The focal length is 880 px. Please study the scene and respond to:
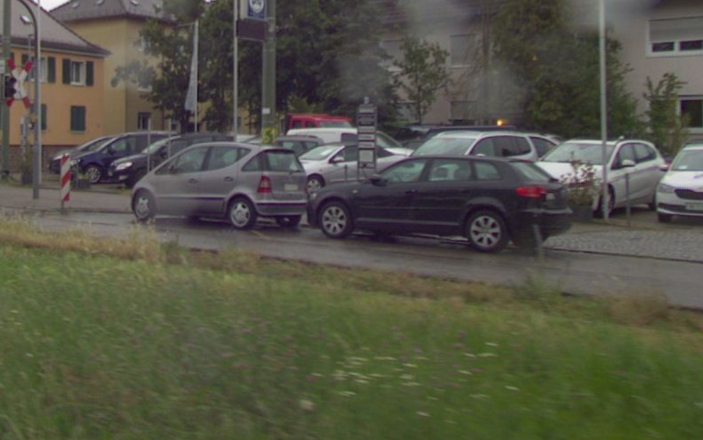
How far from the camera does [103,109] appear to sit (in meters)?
51.1

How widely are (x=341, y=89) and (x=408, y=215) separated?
22900mm

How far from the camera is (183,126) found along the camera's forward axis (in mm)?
56715

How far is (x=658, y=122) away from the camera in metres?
34.9

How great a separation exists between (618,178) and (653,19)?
19110 mm

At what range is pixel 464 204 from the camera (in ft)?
45.4

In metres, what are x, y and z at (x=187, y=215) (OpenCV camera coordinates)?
(-3.10, -0.05, 16.64)

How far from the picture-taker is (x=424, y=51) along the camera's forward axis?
39.3 metres

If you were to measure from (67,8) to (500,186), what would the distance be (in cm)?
5472

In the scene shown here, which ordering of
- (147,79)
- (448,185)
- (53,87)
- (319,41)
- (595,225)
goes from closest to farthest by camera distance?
(448,185)
(595,225)
(319,41)
(53,87)
(147,79)

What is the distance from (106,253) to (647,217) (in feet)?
42.4

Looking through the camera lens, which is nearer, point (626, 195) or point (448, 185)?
point (448, 185)

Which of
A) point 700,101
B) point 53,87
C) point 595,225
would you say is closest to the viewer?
point 595,225

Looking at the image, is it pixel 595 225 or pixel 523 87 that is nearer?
pixel 595 225

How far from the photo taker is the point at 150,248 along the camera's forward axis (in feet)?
34.8

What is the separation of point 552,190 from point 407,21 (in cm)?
2859

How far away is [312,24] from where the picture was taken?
43459 mm

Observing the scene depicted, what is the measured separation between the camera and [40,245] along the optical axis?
11182 millimetres

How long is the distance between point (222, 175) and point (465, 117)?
76.1ft

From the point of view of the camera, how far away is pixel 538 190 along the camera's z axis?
44.4 feet

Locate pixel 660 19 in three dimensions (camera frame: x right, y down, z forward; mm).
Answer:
(11590, -7584, 36375)

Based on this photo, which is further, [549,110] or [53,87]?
[53,87]

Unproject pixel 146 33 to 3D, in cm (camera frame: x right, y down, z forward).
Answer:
(-1291, -1148, 5436)
